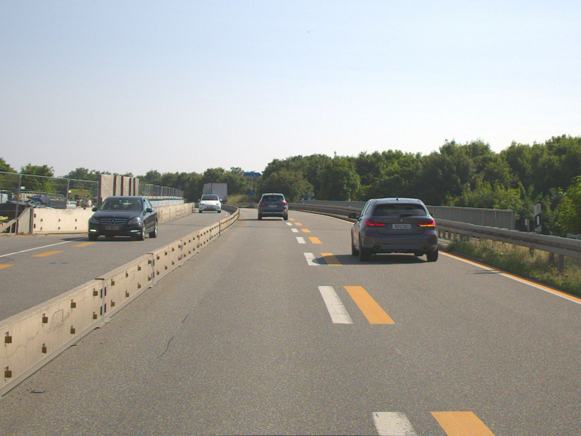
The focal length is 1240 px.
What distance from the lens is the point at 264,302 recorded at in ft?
57.8

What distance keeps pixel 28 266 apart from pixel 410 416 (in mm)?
17855

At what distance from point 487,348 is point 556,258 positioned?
44.6ft

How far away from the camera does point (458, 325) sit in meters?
14.9

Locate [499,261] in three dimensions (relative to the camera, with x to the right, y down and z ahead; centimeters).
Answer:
(462, 96, 2748)

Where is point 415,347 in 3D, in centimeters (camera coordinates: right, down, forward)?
(128, 131, 1272)

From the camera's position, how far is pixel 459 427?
27.6ft

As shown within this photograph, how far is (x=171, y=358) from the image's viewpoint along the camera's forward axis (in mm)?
11660

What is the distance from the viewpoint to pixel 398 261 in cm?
2858

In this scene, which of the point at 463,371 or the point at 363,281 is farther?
the point at 363,281

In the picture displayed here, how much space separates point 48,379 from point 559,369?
4477 millimetres

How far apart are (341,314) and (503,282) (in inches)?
253

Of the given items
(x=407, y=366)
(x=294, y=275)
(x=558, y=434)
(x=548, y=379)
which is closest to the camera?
(x=558, y=434)

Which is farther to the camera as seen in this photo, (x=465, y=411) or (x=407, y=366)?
(x=407, y=366)

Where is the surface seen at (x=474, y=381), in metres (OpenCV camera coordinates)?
(1.55, 1.37, 10.49)

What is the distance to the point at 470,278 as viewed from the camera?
22776mm

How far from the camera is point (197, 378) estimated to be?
10.5m

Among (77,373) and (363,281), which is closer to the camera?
(77,373)

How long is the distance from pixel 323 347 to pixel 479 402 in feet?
11.2

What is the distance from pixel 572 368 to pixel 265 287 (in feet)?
31.5

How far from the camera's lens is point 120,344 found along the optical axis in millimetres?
12765

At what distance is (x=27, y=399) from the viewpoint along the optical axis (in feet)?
30.6

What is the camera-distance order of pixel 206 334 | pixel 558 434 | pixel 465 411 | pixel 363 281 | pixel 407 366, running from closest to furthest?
pixel 558 434, pixel 465 411, pixel 407 366, pixel 206 334, pixel 363 281
